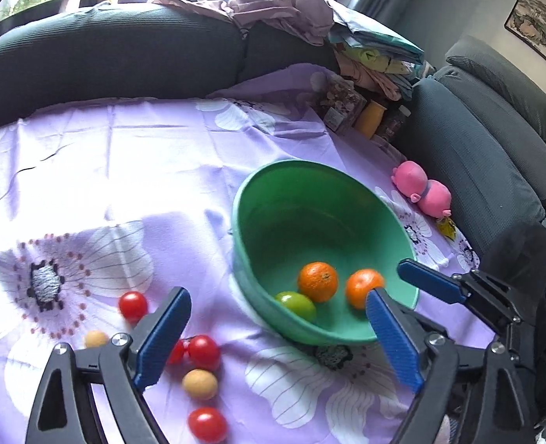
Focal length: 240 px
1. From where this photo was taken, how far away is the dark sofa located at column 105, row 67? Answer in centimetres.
Roughly 31.9 cm from the viewpoint.
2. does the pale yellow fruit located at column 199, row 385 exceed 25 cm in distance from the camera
no
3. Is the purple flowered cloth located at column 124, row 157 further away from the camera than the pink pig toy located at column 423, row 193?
no
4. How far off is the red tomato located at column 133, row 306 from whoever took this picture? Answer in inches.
About 6.5 in.
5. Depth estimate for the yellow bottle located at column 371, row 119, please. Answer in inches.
25.2 in from the camera.
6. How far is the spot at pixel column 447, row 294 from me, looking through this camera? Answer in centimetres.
The spot at pixel column 447, row 294 sits about 13.4 cm away.
